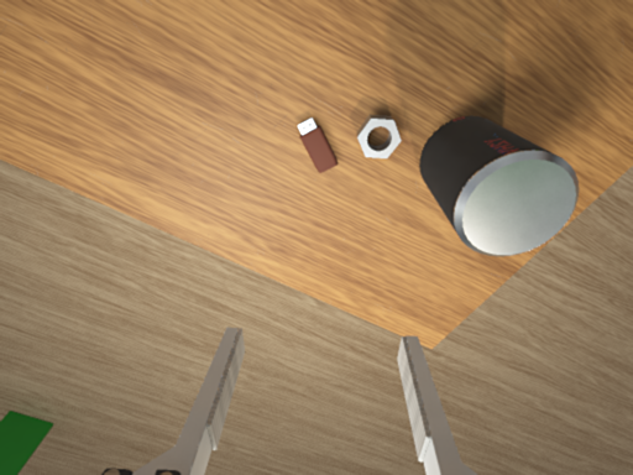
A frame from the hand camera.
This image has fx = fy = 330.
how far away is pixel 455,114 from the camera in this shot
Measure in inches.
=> In camera coordinates, pixel 455,114 has a depth of 11.0 inches.
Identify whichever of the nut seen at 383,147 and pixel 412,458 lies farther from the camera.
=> Between the nut seen at 383,147 and pixel 412,458, the one lying at greater depth is pixel 412,458.
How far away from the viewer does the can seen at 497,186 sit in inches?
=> In this image, the depth of the can seen at 497,186 is roughly 7.8 inches.
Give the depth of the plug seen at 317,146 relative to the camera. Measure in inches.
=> From the lens, the plug seen at 317,146 is about 11.5 inches away.
